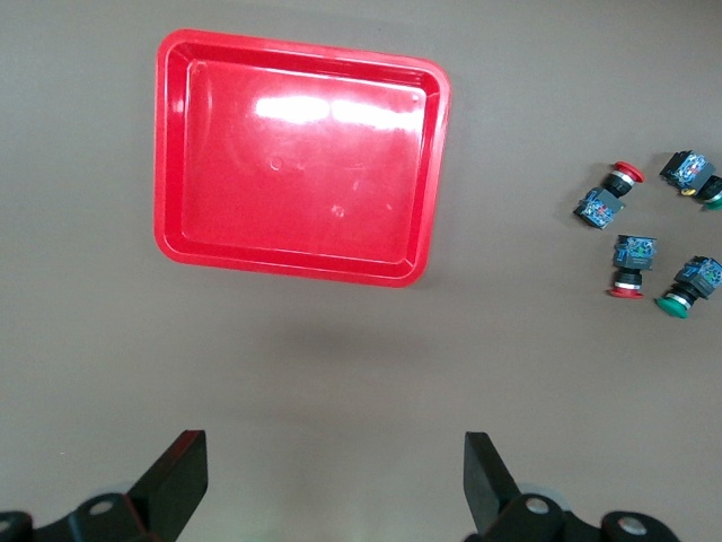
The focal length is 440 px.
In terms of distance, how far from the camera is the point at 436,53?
50.6 centimetres

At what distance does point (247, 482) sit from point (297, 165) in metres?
0.454

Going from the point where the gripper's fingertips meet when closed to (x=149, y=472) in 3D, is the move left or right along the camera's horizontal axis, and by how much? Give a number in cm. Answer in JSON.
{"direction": "left", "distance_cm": 4.9}

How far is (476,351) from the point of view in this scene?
58.7cm

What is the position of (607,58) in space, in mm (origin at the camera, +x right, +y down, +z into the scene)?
(285, -255, 508)

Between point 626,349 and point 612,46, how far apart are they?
0.382 metres

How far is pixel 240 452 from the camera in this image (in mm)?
620

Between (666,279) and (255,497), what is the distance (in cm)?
64.4

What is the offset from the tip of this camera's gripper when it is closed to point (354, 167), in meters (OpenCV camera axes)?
(-0.002, -0.194, 0.370)

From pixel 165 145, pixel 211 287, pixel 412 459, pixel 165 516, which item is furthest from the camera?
pixel 412 459

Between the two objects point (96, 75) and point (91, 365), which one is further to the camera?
point (91, 365)

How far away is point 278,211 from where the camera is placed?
546 mm

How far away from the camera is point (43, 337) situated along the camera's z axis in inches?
22.87

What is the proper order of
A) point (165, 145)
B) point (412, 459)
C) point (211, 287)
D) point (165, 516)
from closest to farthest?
1. point (165, 516)
2. point (165, 145)
3. point (211, 287)
4. point (412, 459)

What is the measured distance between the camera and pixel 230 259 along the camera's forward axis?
53.1cm

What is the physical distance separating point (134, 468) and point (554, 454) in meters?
0.604

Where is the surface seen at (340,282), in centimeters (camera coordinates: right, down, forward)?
(-3.1, 0.9, 56.6)

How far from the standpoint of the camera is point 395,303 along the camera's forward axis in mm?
572

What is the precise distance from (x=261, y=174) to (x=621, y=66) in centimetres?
44.7

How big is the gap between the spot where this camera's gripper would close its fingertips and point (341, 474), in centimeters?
51.6

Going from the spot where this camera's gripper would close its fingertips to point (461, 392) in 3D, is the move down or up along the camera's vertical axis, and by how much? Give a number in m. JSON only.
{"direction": "down", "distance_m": 0.098}

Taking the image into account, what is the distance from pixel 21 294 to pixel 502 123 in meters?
0.651

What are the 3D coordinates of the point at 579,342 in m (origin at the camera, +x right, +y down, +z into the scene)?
(0.289, 0.090, 0.586)

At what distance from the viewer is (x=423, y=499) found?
638 mm

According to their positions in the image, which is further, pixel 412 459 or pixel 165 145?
pixel 412 459

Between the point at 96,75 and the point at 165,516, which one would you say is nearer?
the point at 165,516

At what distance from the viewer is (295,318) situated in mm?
576
